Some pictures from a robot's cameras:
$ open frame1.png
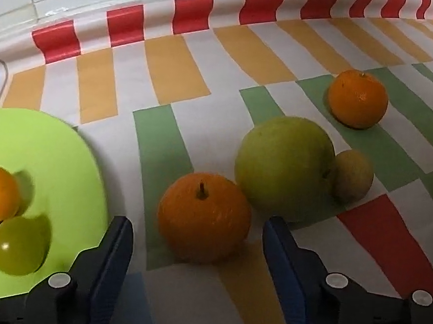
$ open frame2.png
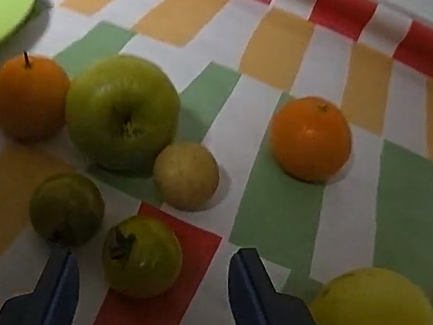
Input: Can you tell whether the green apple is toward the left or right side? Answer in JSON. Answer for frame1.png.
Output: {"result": "right"}
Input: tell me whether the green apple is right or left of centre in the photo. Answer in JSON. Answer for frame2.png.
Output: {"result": "left"}
